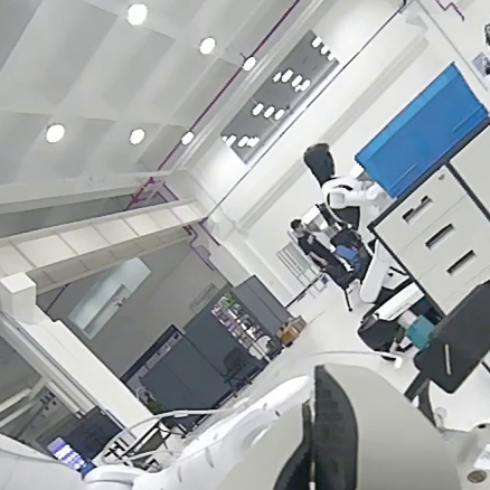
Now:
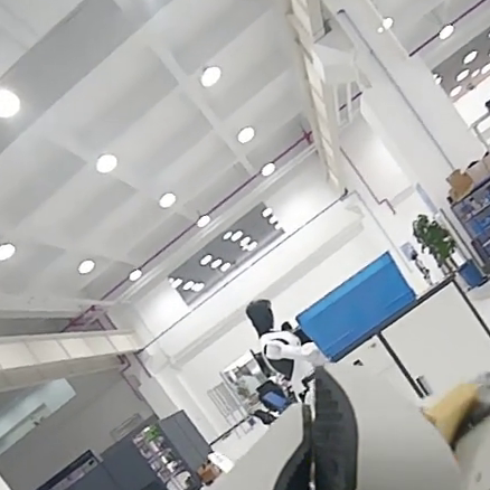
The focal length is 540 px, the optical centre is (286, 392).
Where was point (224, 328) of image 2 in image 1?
[286, 183]
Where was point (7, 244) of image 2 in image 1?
[55, 124]
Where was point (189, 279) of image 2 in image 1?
[243, 134]
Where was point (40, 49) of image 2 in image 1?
out of view
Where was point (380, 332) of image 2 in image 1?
[449, 161]
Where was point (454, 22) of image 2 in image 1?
out of view
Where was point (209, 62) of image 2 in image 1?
out of view
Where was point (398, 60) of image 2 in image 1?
out of view
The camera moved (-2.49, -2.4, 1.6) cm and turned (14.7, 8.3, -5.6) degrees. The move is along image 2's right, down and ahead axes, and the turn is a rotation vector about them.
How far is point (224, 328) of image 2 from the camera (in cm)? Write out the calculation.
In image 1: (286, 183)
Lens distortion: small
With the camera's turn undone = (286, 183) rotated by (-14.7, -8.3, 5.6) degrees = (222, 327)
Parallax in x = 222 - 224 = -2 px, too small to triangulate
Depth by eye ~ 625.7 cm
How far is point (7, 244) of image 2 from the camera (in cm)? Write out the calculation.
In image 1: (55, 124)
Lens distortion: too large to triangulate
Depth by eye ~ 483.3 cm
